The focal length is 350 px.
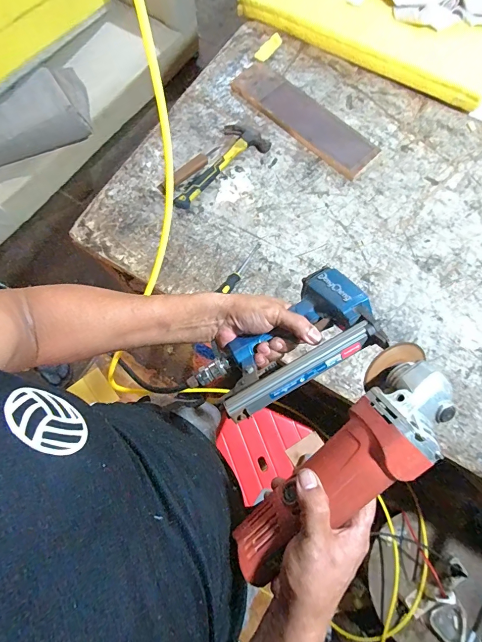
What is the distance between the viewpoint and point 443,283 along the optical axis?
0.78 metres

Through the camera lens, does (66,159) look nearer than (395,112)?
No

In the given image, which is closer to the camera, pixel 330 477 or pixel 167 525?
pixel 167 525

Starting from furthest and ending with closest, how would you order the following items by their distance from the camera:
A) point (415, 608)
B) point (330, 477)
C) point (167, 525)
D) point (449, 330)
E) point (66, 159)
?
point (66, 159) > point (415, 608) > point (449, 330) > point (330, 477) > point (167, 525)

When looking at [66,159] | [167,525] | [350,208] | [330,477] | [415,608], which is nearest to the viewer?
[167,525]

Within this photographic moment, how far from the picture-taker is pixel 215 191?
32.97 inches

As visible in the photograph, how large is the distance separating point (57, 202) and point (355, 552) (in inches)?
70.56

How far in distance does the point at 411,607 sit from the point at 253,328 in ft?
3.38

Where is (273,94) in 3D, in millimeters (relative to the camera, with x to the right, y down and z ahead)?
(85, -596, 908)

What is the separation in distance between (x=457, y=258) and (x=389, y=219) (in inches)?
6.97

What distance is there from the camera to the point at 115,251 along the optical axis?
78.6 cm

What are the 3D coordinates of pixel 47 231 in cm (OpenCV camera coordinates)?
(-87.4, -40.6, 156.5)

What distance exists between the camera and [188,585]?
0.885ft

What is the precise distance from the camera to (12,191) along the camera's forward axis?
1.48 meters

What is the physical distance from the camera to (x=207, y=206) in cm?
82.5

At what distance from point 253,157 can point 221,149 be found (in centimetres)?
8.4

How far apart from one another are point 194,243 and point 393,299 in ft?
1.54

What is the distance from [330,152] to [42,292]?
2.498 feet

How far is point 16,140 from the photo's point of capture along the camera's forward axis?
4.606 ft

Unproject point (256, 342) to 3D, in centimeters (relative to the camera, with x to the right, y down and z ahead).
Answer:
(1.8, 2.6, 41.3)

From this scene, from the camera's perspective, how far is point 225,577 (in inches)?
12.95

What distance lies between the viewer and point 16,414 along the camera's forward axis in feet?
0.67

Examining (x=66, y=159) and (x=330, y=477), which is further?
(x=66, y=159)
